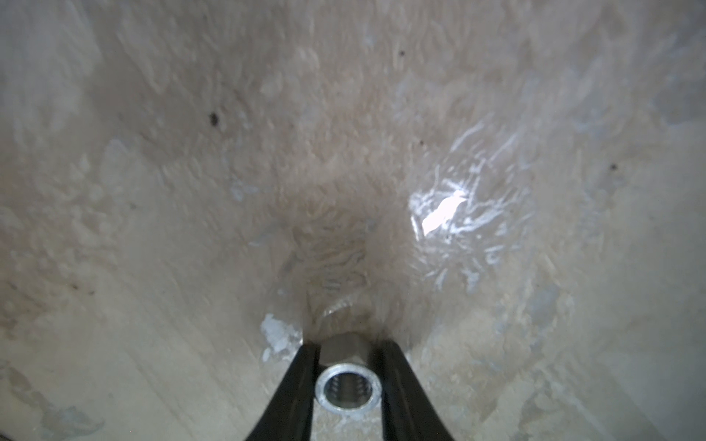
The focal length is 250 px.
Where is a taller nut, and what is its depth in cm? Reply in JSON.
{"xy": [349, 388], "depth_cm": 9.1}
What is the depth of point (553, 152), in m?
0.073
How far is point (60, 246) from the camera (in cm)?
8.5
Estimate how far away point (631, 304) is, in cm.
9.0
